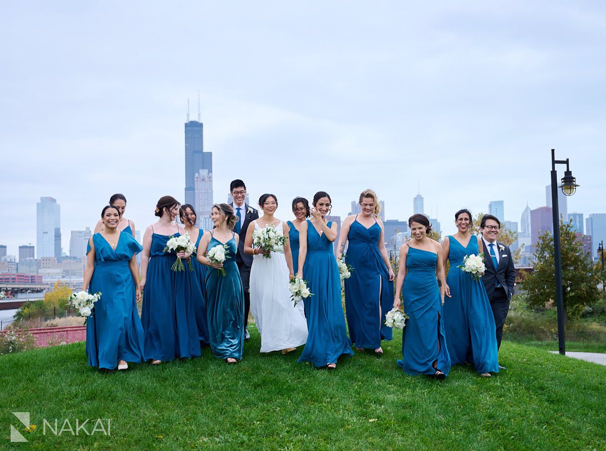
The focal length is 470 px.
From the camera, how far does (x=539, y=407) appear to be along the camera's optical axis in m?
6.78

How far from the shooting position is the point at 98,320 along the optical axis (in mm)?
7426

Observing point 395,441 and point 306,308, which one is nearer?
point 395,441

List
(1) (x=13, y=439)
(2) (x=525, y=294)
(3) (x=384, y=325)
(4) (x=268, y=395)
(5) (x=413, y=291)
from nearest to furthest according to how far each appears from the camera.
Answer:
(1) (x=13, y=439)
(4) (x=268, y=395)
(5) (x=413, y=291)
(3) (x=384, y=325)
(2) (x=525, y=294)

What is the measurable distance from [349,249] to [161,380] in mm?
3991

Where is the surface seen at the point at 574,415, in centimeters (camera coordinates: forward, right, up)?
(668, 386, -271)

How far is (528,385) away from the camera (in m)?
7.55

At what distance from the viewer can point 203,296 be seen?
864 centimetres

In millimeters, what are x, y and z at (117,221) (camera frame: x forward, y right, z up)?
(7535, -2979, 61)

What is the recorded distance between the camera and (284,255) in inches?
359

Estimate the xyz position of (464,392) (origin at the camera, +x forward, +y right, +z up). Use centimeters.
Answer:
(693, 239, -247)

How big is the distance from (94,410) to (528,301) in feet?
90.1

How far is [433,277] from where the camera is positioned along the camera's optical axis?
7.61 m

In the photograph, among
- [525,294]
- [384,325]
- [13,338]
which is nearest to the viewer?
[384,325]

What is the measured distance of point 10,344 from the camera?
1620 cm

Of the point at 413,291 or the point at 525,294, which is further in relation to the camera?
the point at 525,294

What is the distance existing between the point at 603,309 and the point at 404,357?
34.9 m

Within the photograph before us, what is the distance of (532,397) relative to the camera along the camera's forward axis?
7.11 m

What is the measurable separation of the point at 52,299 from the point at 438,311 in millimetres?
57113

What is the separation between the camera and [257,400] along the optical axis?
6316 millimetres

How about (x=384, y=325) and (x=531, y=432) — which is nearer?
(x=531, y=432)

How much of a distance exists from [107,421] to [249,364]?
8.48 feet

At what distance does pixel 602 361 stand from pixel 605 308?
83.6ft
